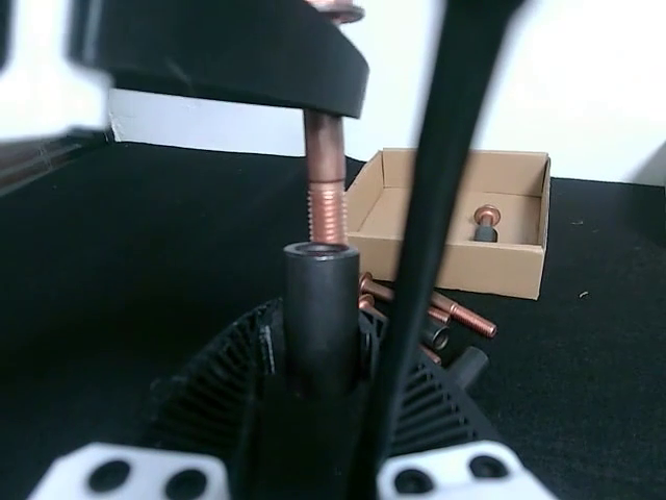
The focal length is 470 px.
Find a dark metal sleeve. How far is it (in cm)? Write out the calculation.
Location: (323, 341)
Endpoints: (320, 244), (322, 397)
Span in the image = √((322 - 320)² + (397 - 244)²) = 153 px
Physical span ≈ 3.6 cm
Depth = focal length × physical span / span in the image = 470 × 3.6 / 153 = 11.1 cm
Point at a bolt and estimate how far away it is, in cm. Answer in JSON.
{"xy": [486, 216], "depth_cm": 36.1}
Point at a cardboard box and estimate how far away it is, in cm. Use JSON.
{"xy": [505, 179], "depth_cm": 40.2}
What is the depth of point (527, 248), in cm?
28.2
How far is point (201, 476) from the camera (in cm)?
7.3
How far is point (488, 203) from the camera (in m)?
0.399
